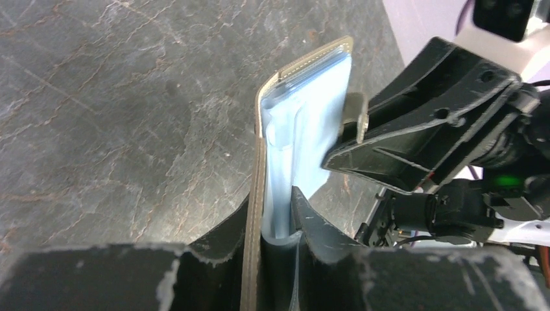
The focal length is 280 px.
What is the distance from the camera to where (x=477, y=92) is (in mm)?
166

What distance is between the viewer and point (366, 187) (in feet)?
1.435

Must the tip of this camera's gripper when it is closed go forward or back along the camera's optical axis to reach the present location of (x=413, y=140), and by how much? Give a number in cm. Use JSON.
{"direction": "forward", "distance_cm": 4.2}

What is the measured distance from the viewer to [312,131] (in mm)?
156

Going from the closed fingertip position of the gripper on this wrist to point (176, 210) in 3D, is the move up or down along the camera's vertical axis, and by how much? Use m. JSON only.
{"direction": "down", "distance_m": 0.026}

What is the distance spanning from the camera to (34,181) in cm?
17.0

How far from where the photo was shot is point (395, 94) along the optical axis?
7.73 inches

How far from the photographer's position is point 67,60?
7.28 inches

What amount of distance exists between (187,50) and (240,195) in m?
0.142

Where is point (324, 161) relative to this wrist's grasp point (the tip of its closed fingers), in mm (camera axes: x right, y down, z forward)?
(31, -15, 31)

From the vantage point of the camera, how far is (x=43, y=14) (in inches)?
7.02

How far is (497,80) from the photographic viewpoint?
0.164 m

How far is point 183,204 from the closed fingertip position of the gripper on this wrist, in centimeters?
11.7

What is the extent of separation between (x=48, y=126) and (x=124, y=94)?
0.171 ft

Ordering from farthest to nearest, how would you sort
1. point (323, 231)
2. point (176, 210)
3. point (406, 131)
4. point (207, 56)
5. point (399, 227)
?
point (399, 227)
point (207, 56)
point (176, 210)
point (406, 131)
point (323, 231)

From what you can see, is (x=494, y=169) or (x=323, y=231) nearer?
(x=323, y=231)

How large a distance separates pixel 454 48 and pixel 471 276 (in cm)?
20.5

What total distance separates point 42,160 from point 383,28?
0.548 metres

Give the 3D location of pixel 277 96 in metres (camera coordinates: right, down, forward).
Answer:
(-0.001, -0.027, 0.126)

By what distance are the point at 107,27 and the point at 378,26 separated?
45.7 cm

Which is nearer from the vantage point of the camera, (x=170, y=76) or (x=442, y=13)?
(x=170, y=76)

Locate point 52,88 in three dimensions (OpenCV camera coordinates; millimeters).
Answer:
(-146, -44, 179)

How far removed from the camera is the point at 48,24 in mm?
179

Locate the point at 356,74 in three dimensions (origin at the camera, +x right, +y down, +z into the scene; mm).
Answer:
(121, -129, 442)

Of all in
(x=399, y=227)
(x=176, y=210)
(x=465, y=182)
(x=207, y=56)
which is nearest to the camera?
(x=176, y=210)

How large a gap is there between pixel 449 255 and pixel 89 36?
243 millimetres
